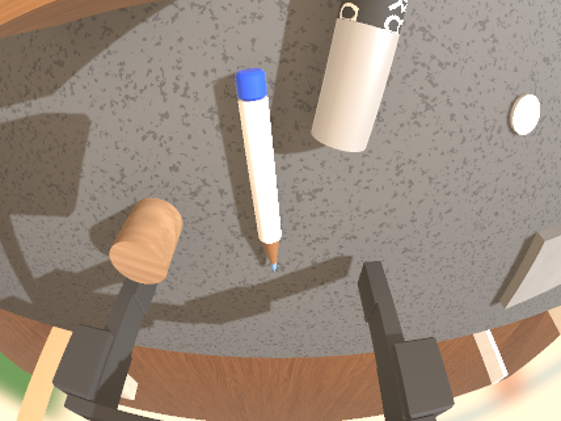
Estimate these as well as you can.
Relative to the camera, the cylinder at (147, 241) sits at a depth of 94 mm.
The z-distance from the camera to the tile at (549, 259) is 140 mm.
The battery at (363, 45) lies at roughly 63 mm from the camera.
